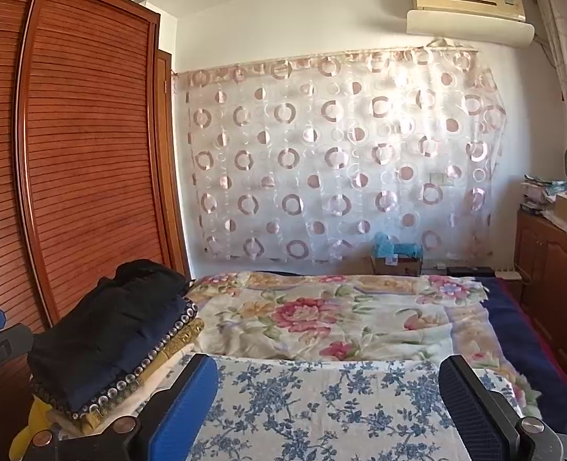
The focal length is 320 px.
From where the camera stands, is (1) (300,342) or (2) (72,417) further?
(1) (300,342)

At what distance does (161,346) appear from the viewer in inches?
16.43

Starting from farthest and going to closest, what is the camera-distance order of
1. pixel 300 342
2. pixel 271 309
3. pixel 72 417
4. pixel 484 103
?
pixel 484 103 → pixel 271 309 → pixel 300 342 → pixel 72 417

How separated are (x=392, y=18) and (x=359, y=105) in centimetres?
66.5

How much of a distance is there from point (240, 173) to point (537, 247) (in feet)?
6.172

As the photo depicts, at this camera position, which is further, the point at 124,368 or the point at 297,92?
the point at 297,92

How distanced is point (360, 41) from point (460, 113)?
0.761 meters

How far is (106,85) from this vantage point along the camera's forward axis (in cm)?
95.2

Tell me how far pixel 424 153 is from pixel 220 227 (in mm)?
1395

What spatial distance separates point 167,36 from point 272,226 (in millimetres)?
1622

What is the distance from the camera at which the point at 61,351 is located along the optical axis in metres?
0.322

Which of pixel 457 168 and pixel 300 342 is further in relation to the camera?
pixel 457 168

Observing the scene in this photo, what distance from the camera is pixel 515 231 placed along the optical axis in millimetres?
1738

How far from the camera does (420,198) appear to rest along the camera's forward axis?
1.878m

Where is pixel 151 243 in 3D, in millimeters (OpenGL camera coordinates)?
(-531, -37, -1242)

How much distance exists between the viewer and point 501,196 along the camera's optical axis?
1.728 metres

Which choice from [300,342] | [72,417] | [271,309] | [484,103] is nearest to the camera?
[72,417]

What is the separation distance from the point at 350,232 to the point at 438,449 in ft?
5.868

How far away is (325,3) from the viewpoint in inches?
70.02

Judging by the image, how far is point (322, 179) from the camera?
6.570ft

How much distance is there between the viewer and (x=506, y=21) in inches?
51.25

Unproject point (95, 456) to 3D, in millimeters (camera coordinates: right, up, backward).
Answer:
(-53, -56, -61)

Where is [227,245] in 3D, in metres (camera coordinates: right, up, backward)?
(-0.387, -0.095, -2.235)
